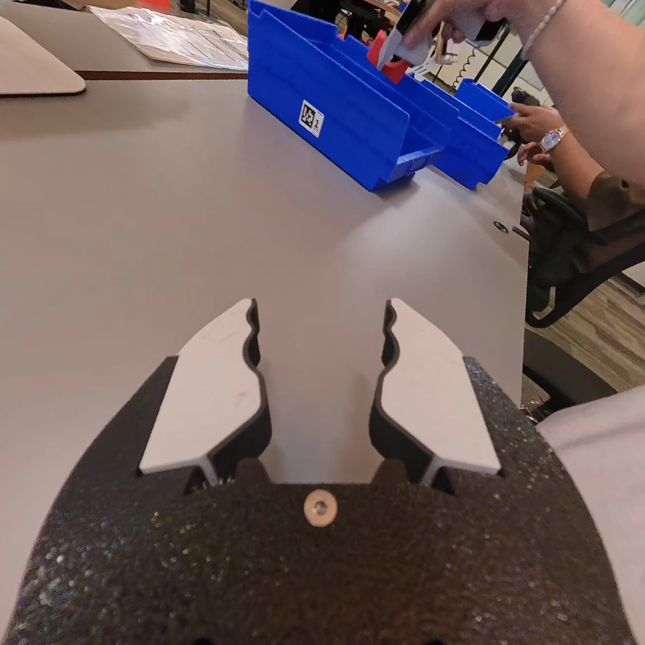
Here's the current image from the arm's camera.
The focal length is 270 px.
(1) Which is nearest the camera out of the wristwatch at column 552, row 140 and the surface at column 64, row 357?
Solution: surface at column 64, row 357
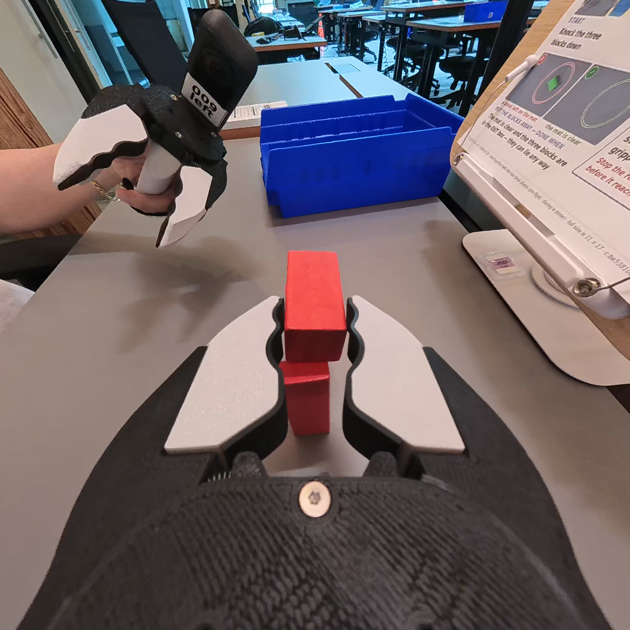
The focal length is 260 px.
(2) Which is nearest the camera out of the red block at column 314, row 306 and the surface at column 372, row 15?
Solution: red block at column 314, row 306
